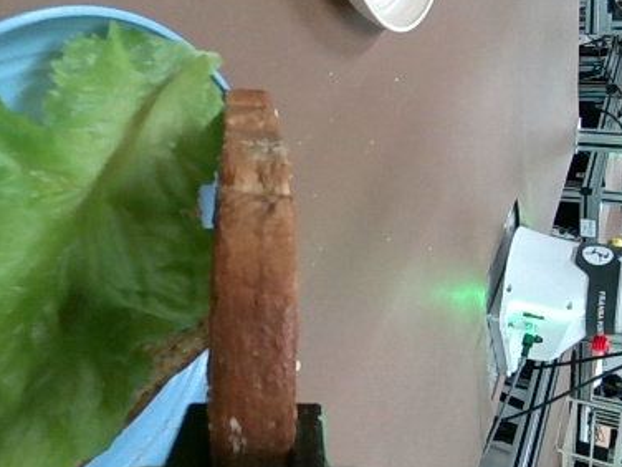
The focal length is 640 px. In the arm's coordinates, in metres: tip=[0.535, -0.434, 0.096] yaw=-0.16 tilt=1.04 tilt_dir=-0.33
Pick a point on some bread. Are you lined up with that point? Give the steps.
Bread: at (252, 322)
Going straight down, the gripper lands at: (78, 378)
Gap right in the picture ≈ -0.021 m, after correcting for the viewing angle (in raw pixels, the point is right of the landing spot)
Gap up in the picture ≈ 0.044 m
Picture right, in the arm's axes = (cos(yaw), sin(yaw)) = (cos(-0.16), sin(-0.16)) = (0.987, -0.159)
Picture up, in the arm's axes = (-sin(yaw), cos(yaw)) = (0.159, 0.987)
Move = gap right × picture right + gap up × picture up = -0.021 × (0.987, -0.159) + 0.044 × (0.159, 0.987) = (-0.014, 0.047) m
Goal = tip + move = (0.535, -0.434) + (-0.014, 0.047) = (0.521, -0.387) m
Length of the move = √((-0.014)² + 0.047²) = 0.049 m
Lined up (within 0.02 m)? 0.049 ≥ 0.02, so no
